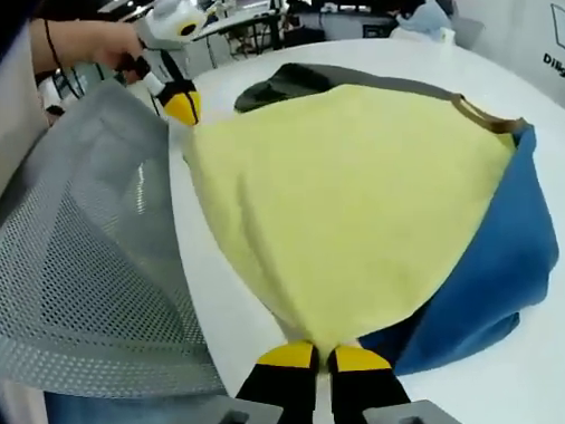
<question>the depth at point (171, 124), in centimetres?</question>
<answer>37.3cm</answer>
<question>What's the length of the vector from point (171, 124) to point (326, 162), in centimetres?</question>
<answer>31.2cm</answer>
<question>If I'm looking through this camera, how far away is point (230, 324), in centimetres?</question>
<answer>14.5cm</answer>
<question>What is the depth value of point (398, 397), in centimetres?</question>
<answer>5.2cm</answer>
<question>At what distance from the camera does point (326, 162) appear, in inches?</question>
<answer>8.3in</answer>
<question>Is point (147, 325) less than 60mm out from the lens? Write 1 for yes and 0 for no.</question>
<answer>0</answer>
